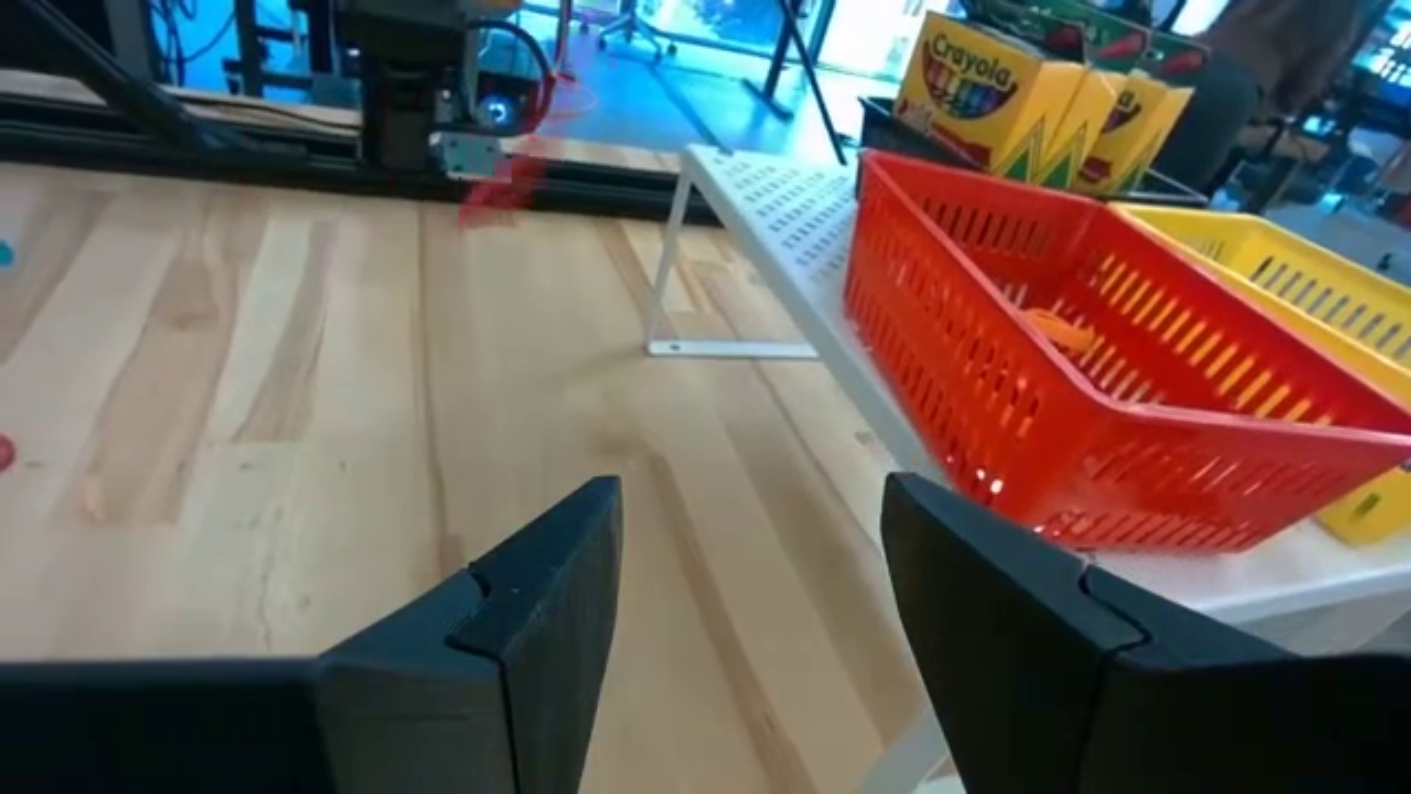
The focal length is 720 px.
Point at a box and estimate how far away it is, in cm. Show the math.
Location: (993, 98)
Endpoints: (908, 65), (1073, 134)
Size in pixels = √((1073 − 908)² + (134 − 65)²) = 179 px
Real size ≈ 7.9 cm
Depth = focal length × real size / size in pixels = 720 × 7.9 / 179 = 31.8 cm
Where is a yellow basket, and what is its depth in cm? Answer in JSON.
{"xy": [1315, 290], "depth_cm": 31.2}
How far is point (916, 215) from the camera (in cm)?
21.8
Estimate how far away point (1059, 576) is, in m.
0.073
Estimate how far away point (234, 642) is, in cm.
25.7
